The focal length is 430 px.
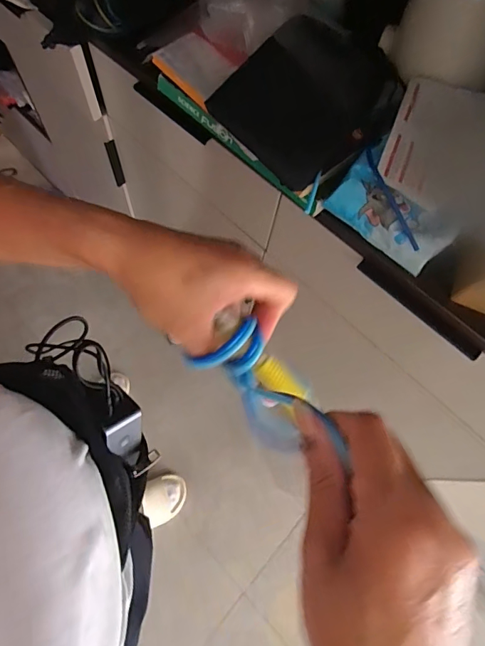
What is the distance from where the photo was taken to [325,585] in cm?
22.8

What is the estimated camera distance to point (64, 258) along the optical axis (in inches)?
11.93

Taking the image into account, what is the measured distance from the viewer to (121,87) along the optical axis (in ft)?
2.279

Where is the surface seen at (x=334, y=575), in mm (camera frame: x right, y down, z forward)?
(40, 109, 227)

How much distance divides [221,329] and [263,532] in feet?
3.810

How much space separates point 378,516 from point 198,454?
1.277 meters

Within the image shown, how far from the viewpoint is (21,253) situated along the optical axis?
0.308 m

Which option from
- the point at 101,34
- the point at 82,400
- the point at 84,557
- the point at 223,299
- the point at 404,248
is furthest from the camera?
the point at 101,34

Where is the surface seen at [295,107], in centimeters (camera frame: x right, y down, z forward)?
(5.9, -24.6, 45.8)

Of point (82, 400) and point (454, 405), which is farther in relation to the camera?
point (454, 405)

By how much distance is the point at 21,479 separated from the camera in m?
0.310

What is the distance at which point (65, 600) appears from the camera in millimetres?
314

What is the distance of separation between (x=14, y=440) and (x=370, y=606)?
0.807ft

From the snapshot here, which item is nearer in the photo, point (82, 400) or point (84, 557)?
point (84, 557)

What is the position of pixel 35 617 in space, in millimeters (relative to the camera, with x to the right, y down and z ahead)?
(-121, 164, 280)

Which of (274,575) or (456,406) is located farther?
(274,575)

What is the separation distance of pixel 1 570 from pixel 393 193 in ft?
1.408

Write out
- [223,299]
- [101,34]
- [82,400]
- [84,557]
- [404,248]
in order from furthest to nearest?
[101,34], [82,400], [404,248], [84,557], [223,299]

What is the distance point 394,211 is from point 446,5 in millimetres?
225

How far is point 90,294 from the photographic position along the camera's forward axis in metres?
1.588

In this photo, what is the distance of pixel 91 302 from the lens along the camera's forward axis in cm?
156.6

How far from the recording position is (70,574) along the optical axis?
32.5cm

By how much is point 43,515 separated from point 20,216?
20.5 centimetres
